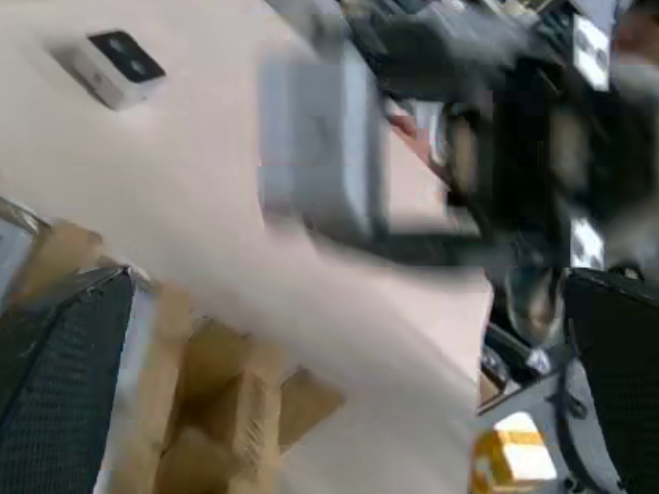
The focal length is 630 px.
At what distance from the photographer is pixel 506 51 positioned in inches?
7.21

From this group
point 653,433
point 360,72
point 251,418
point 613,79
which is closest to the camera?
point 653,433

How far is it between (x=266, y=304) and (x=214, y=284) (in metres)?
0.033

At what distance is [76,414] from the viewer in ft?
0.252

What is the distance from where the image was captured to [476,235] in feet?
0.588

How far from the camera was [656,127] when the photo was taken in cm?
18.0

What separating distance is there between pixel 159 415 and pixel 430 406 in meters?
0.228

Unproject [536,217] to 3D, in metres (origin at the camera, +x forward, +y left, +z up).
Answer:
(0.183, -0.059, 0.008)

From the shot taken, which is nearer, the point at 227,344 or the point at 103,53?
the point at 227,344

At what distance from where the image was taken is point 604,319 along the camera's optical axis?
0.305ft

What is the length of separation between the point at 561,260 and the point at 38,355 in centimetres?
14.7

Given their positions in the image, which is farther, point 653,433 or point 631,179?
point 631,179

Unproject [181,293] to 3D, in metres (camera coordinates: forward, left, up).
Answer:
(0.238, 0.057, -0.018)

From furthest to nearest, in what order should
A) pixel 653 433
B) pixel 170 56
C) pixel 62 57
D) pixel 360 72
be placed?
1. pixel 170 56
2. pixel 62 57
3. pixel 360 72
4. pixel 653 433

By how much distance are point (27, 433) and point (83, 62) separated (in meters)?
0.331

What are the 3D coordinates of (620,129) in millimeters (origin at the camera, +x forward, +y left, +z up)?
(180, -82, 33)

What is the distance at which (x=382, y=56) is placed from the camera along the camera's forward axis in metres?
0.160

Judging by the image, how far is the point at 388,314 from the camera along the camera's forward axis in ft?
1.381

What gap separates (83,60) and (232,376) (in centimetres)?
21.8

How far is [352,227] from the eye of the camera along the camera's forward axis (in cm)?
14.5

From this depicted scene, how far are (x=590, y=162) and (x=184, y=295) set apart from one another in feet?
0.488

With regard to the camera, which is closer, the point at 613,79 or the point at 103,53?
the point at 613,79

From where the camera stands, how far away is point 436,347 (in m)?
0.438
